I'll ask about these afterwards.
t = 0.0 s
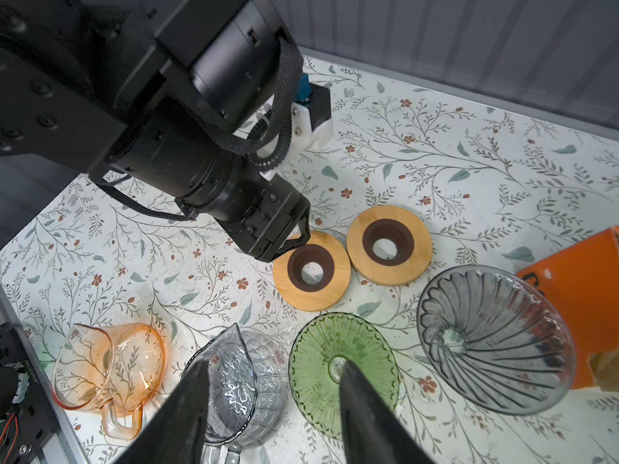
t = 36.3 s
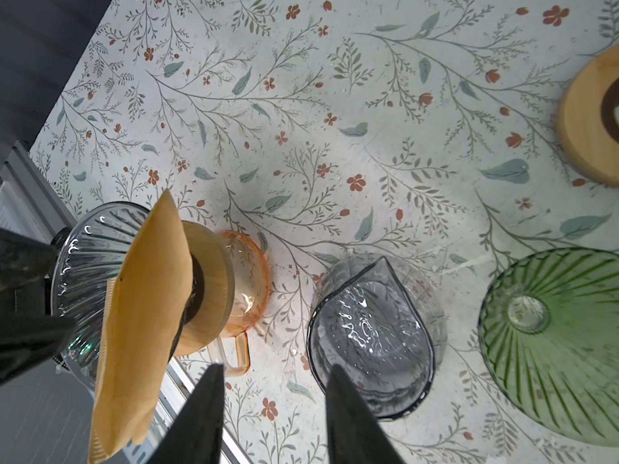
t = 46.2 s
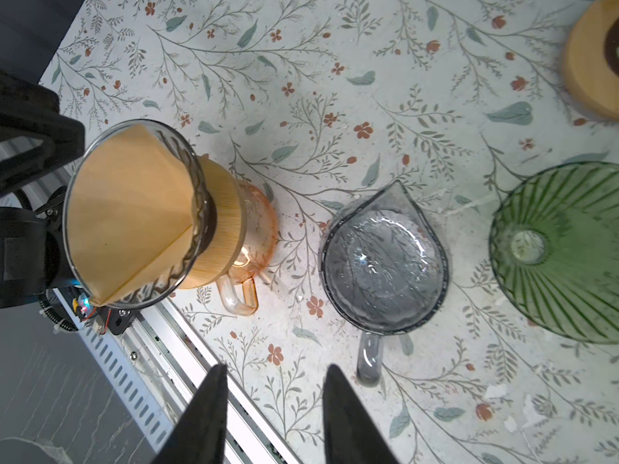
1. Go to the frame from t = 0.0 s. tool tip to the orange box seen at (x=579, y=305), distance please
0.305 m.
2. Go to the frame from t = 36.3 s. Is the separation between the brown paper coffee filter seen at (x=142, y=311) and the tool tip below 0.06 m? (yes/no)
No.
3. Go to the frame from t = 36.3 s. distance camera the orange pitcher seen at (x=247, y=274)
0.312 m.
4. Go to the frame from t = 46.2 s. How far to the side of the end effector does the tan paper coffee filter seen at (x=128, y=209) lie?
0.105 m left.
